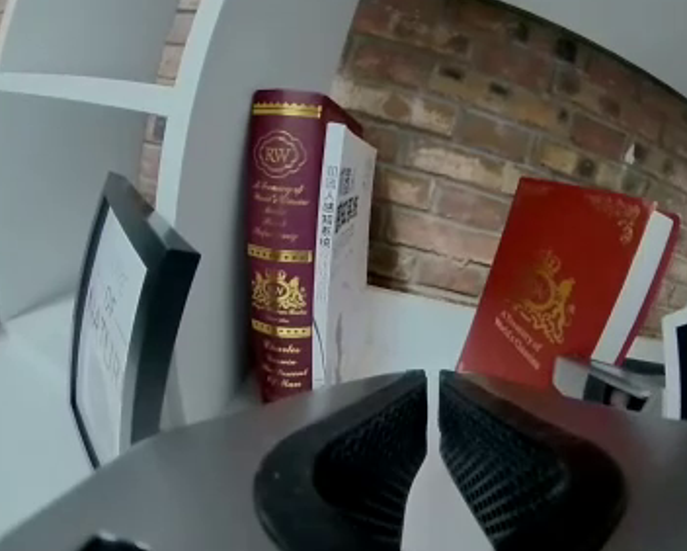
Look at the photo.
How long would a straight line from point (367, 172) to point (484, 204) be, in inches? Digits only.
8.4
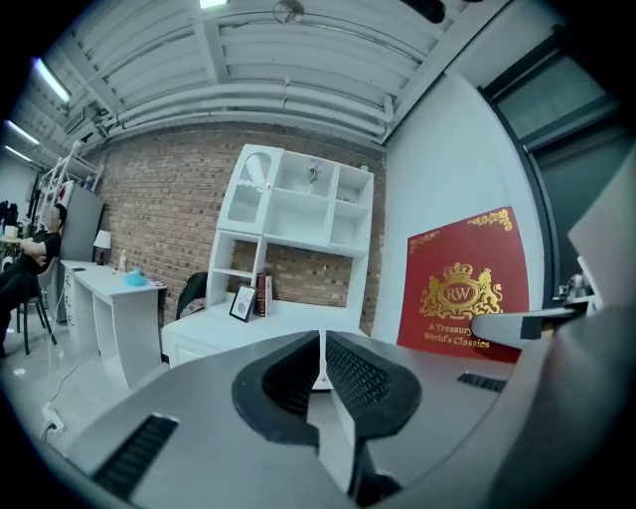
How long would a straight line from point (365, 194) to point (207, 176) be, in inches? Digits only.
57.4
